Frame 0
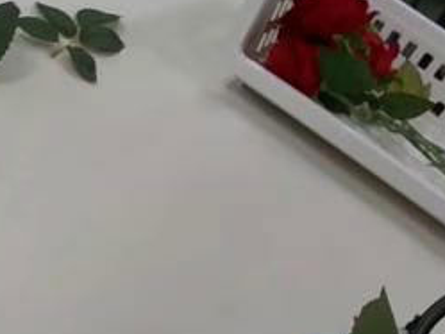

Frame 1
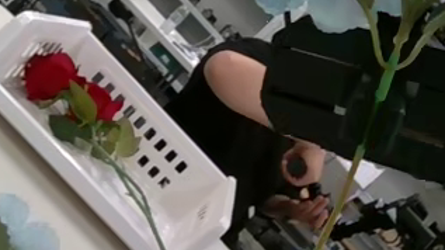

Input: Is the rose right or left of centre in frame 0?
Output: Right
